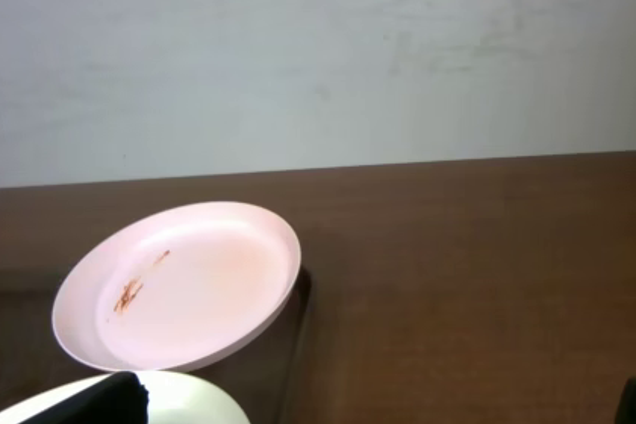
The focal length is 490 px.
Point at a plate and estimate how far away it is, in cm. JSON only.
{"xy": [176, 291], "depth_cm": 39.9}
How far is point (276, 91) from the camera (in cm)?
58.5
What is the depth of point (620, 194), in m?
0.518
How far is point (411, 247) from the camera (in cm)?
45.3
